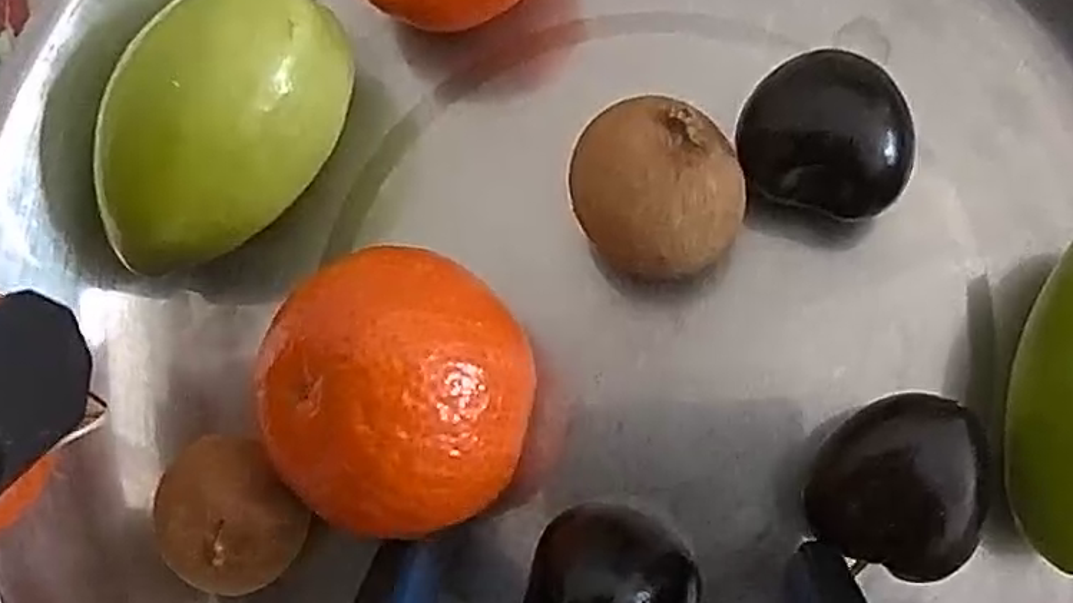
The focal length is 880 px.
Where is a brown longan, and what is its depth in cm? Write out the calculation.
Pixel: (658, 186)
Endpoints: (615, 103), (702, 278)
Apparent span = √((702 − 615)² + (278 − 103)²) = 195 px
Actual span ≈ 2.8 cm
Distance = focal length × actual span ÷ apparent span = 880 × 2.8 ÷ 195 = 12.6 cm
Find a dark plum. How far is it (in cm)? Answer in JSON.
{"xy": [610, 597], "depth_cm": 11.0}
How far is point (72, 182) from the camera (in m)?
0.132
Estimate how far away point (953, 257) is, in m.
0.137
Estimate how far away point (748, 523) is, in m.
0.134
